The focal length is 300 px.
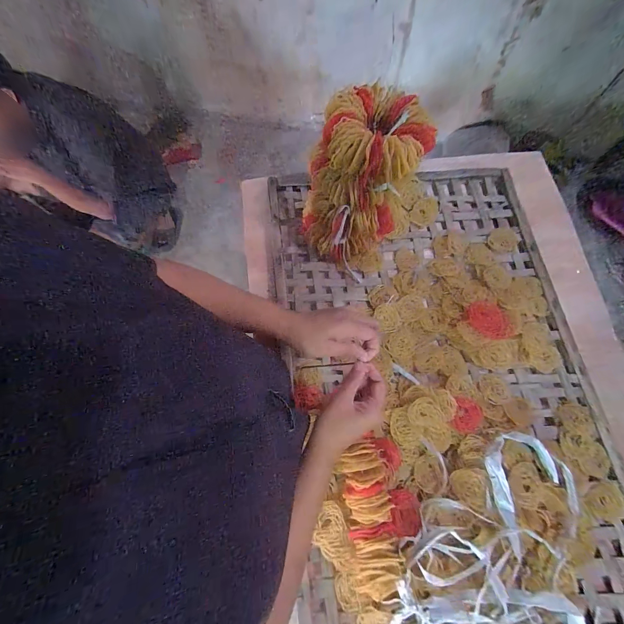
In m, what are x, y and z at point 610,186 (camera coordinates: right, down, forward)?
(1.322, -0.555, 1.333)

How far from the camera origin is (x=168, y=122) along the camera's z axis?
167.5 cm

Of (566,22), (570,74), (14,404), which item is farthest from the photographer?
(570,74)

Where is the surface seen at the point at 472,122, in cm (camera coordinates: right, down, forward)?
(74.0, -87.4, 138.9)

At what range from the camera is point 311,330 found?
39.1 cm

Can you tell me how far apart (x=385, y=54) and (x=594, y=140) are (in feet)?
3.184

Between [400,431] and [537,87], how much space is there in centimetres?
152.9

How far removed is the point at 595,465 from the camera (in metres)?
0.533

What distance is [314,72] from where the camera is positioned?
135.8 centimetres

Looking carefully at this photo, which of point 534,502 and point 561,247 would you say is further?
point 561,247

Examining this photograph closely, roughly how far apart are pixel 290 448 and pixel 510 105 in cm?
167.5

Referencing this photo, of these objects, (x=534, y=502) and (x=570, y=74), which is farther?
(x=570, y=74)

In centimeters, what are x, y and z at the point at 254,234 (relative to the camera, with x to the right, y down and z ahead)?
(-13.6, -18.4, 71.3)

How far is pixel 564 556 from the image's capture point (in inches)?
18.54

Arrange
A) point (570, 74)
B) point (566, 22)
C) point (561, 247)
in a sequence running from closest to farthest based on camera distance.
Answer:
1. point (561, 247)
2. point (566, 22)
3. point (570, 74)

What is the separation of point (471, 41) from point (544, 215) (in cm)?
87.7

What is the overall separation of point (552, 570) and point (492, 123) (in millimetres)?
1632

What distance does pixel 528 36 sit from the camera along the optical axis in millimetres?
1083

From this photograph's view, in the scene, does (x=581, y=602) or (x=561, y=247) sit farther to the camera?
(x=561, y=247)

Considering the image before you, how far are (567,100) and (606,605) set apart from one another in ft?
5.424

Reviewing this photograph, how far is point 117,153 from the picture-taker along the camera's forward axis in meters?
1.040

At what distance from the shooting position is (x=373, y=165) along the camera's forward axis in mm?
470

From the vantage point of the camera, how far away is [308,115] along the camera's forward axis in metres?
1.561
